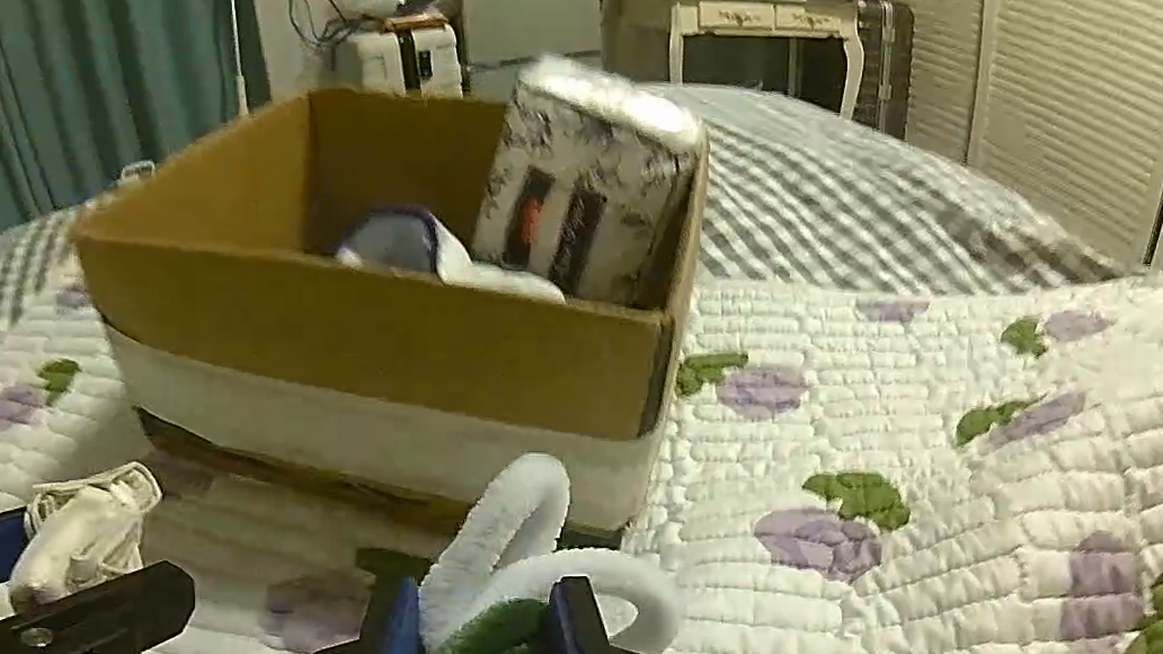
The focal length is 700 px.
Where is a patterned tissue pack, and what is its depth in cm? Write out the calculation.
Position in the image: (586, 187)
Edges: (493, 157), (691, 215)
Size in the image = √((691 − 493)² + (215 − 157)²) = 206 px
Physical size ≈ 9.0 cm
Distance = focal length × physical size / size in the image = 700 × 9.0 / 206 = 30.6 cm
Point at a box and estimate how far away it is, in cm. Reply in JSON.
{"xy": [372, 334], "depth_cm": 20.0}
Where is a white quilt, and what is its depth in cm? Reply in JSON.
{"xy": [992, 559], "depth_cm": 18.9}
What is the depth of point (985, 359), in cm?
29.4
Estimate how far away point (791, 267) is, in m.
0.389
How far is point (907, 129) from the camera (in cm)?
212.4
